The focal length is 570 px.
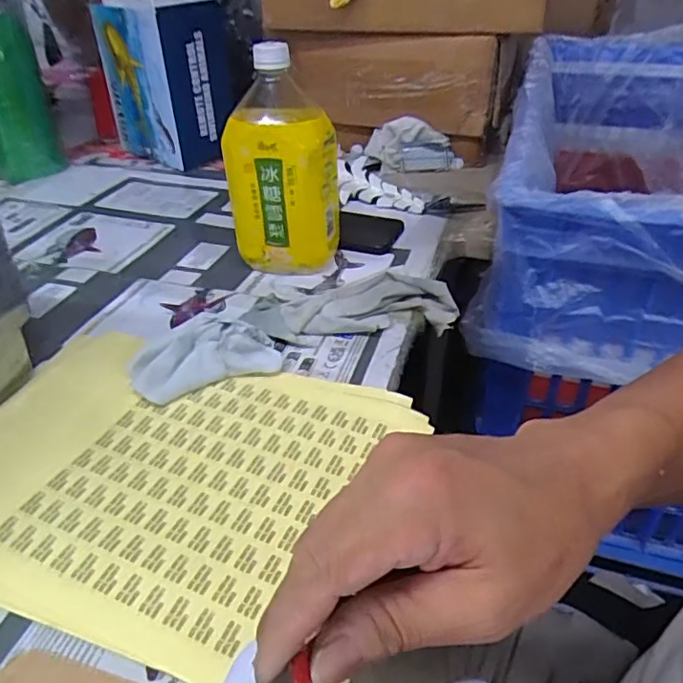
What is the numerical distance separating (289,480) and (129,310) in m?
0.264

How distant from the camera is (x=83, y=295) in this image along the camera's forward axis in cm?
55.2

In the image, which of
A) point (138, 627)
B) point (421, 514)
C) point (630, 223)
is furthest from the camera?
point (630, 223)

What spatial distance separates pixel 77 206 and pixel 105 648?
0.582 metres

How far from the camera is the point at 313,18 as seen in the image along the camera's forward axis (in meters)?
0.773

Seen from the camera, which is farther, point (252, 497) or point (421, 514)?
point (252, 497)

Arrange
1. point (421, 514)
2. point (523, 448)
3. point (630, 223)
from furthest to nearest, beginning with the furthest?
point (630, 223)
point (523, 448)
point (421, 514)

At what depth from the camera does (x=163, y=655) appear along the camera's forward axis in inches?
10.63

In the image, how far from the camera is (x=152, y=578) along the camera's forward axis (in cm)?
29.9

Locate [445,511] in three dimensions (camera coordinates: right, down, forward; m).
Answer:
(0.035, 0.058, 0.196)

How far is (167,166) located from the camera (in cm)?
82.3

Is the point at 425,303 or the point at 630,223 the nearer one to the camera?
the point at 630,223

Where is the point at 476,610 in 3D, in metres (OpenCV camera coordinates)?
(0.048, 0.095, 0.202)

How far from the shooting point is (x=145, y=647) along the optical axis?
27.3cm

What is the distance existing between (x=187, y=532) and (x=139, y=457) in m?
0.073

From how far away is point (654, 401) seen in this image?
0.286 meters

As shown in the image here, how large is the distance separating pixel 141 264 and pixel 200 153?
0.308 metres

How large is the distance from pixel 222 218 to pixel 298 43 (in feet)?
1.009

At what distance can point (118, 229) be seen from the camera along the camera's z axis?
26.05 inches

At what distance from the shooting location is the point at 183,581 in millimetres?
298

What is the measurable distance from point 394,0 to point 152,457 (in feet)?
2.236

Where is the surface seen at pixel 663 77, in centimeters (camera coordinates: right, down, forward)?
(60.1, -49.2, 107.3)

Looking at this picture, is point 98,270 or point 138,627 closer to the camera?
point 138,627
